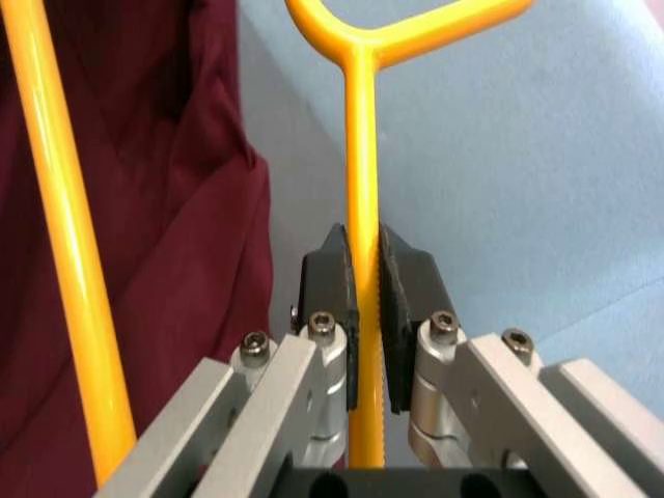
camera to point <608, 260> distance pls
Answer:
42.4 centimetres
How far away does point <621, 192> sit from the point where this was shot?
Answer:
40.5 centimetres
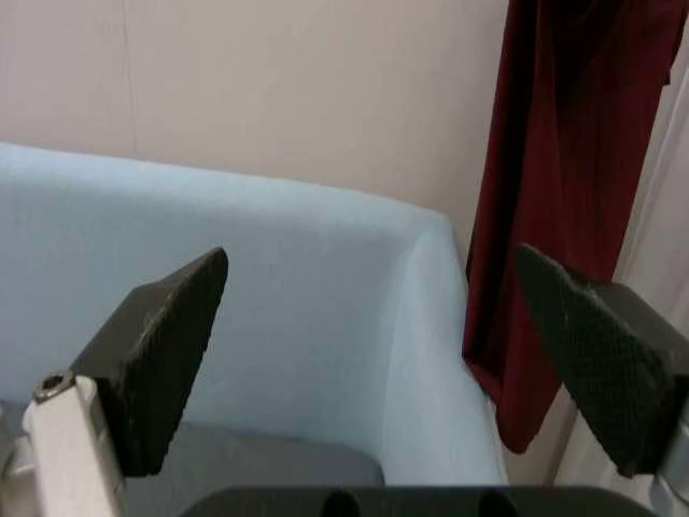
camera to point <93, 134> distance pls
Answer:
73.9 centimetres
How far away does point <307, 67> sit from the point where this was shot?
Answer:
68.8 centimetres
